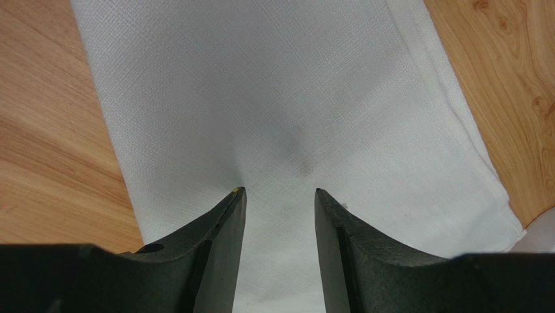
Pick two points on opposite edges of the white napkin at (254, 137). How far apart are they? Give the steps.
True span ≈ 17.8 cm
Opposite edges: (125, 179), (453, 73)
Apparent span = √((453 − 125)² + (179 − 73)²) = 345 px
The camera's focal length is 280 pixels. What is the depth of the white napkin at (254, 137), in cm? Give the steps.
Depth = focal length × true span / apparent span = 280 × 17.8 / 345 = 14.4 cm
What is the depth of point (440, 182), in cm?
19.9
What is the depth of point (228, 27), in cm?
10.9
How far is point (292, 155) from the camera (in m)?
0.152
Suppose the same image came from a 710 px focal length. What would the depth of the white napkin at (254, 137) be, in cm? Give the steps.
Depth = focal length × true span / apparent span = 710 × 17.8 / 345 = 36.6 cm
